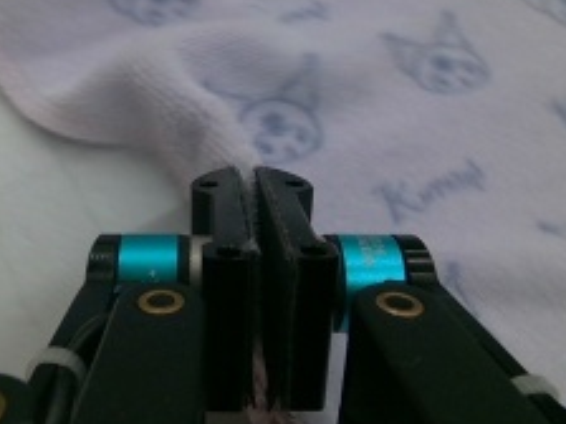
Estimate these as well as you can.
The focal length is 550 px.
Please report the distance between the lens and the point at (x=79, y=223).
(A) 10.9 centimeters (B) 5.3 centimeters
(A)

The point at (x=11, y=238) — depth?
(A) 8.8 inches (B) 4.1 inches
(B)

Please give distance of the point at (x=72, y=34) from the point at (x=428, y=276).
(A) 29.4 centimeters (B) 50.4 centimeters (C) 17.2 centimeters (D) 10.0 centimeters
(D)

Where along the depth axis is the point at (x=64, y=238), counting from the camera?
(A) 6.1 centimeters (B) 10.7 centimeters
(B)

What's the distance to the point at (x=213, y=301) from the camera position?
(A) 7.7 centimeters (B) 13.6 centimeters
(A)

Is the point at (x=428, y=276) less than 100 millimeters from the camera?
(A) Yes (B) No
(A)

